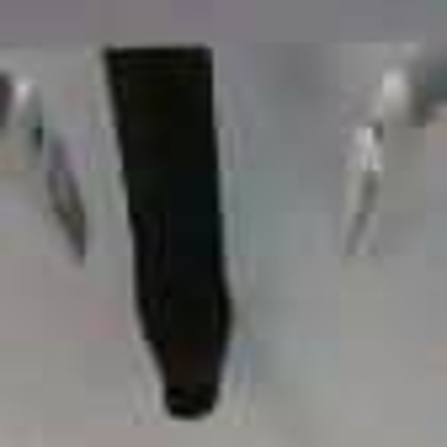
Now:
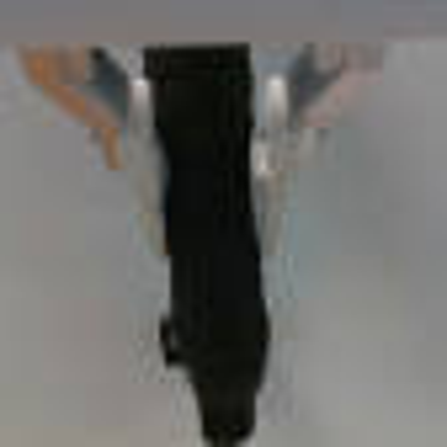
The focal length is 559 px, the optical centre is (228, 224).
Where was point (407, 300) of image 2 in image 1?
[369, 283]
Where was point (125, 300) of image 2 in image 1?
[89, 268]
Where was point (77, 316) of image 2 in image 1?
[44, 280]
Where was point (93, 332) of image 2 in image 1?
[59, 296]
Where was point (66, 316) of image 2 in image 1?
[34, 279]
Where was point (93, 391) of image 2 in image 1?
[60, 349]
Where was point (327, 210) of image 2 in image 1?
[289, 190]
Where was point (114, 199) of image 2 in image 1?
[78, 171]
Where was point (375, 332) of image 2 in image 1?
[335, 312]
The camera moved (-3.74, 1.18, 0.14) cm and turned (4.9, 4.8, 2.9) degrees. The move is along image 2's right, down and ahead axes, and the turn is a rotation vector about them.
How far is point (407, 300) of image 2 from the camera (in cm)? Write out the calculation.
Same point in image 1: (369, 283)
Lens distortion: small
Without the rotation = (369, 283) rotated by (-4.9, -4.8, -2.9) degrees = (325, 324)
Parallax in x = 325 - 407 = -82 px
Pixels from centre = 325 - 228 = 97 px
Depth = (focal length * move right - pixels from centre * move ahead) / parallax = (559 * (-3.74) - 97 * 0.14) / (-82) = (-2090.66 - 13.58) / (-82) = -2104.24 / (-82) = 25.7 cm
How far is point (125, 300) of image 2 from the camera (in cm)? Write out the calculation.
Same point in image 1: (89, 268)
Lens distortion: small
Without the rotation = (89, 268) rotated by (-4.9, -4.8, -2.9) degrees = (40, 327)
Parallax in x = 40 - 125 = -85 px
Pixels from centre = 40 - 228 = -188 px
Depth = (focal length * move right - pixels from centre * move ahead) / parallax = (559 * (-3.74) - (-188) * 0.14) / (-85) = (-2090.66 - (-26.32)) / (-85) = -2064.34 / (-85) = 24.3 cm
